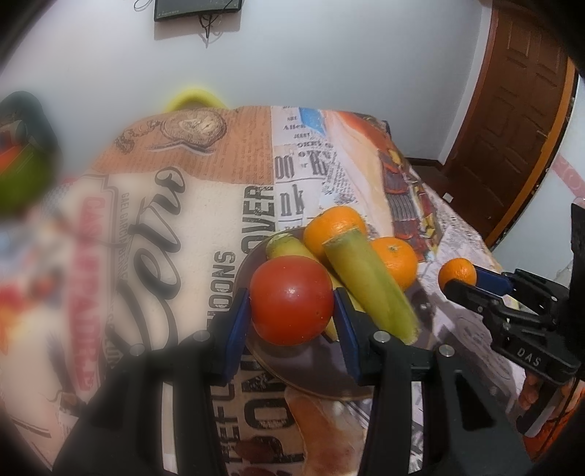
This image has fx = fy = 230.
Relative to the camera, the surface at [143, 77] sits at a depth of 27 inches.
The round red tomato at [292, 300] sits 4 inches from the camera.
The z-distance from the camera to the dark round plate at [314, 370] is 6 inches.
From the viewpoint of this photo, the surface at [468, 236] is 12 inches away.
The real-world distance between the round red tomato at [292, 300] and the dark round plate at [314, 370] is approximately 3 inches.
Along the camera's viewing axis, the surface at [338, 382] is 5 inches out.
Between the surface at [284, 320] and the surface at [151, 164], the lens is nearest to the surface at [284, 320].
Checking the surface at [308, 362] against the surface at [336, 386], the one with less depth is the surface at [336, 386].
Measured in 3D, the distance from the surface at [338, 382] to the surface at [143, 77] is 50 inches.
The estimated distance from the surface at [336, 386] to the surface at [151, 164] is 14 inches.
